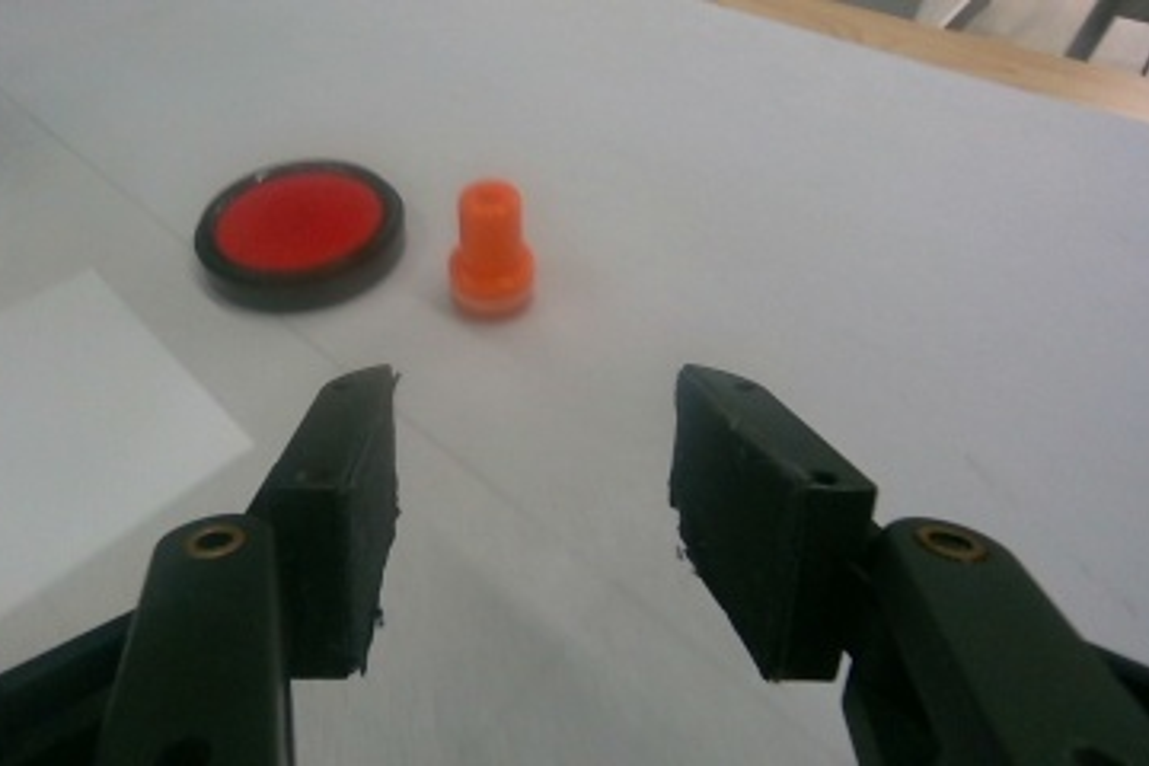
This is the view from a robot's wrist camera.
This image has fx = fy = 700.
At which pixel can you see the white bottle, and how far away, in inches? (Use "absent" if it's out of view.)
absent

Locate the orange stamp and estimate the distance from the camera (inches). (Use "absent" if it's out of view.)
column 493, row 244, 7.8 inches

